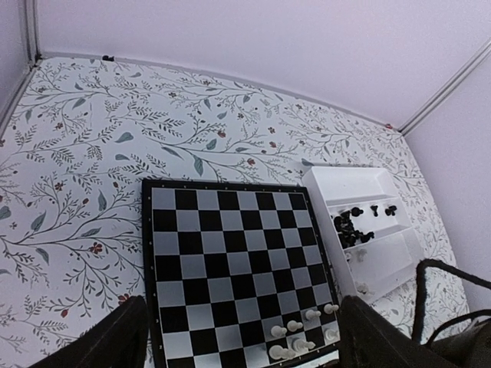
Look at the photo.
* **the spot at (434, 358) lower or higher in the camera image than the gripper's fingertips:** lower
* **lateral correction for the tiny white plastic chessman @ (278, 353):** right
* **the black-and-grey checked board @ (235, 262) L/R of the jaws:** left
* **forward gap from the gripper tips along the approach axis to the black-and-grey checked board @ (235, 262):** 19.5 cm
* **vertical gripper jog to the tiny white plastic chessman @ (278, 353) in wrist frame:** down 23.5 cm
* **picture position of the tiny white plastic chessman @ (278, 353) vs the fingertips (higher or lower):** lower
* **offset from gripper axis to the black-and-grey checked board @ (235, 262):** left 1.1 cm, then down 15.7 cm
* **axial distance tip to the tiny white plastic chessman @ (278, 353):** 9.9 cm
